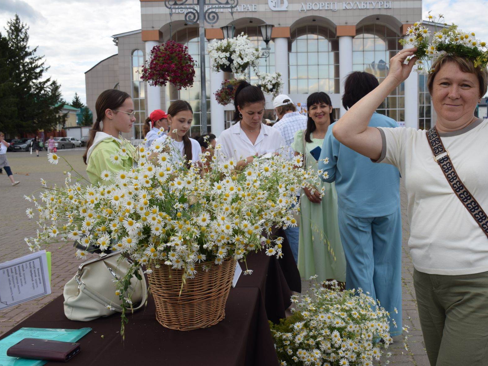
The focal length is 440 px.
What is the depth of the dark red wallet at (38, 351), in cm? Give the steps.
Opposite edges: (11, 346), (78, 353)
Actual size ≈ 24.7 cm
Size in the image = √((78 − 11)² + (353 − 346)²) = 67 px
Distance = focal length × actual size / size in the image = 440 × 24.7 / 67 = 162.2 cm
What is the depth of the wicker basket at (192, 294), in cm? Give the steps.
Opposite edges: (147, 276), (233, 276)
Actual size ≈ 35.4 cm
Size in the image = 233 − 147 = 86 px
Distance = focal length × actual size / size in the image = 440 × 35.4 / 86 = 181.1 cm
